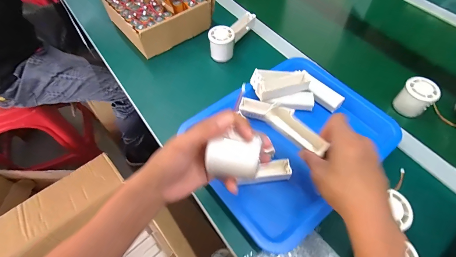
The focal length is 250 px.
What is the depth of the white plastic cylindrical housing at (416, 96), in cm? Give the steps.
Endpoints: (430, 79), (404, 116)
Physical size ≈ 8.8 cm
Size in pixels = √((430 - 404)² + (116 - 79)²) = 45 px
Distance = focal length · physical size / size in pixels = 250 · 8.8 / 45 = 48.9 cm
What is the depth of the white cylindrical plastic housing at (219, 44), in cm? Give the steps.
Endpoints: (221, 25), (221, 62)
Physical size ≈ 8.5 cm
Size in pixels = 62 - 25 = 37 px
Distance = focal length · physical size / size in pixels = 250 · 8.5 / 37 = 57.4 cm
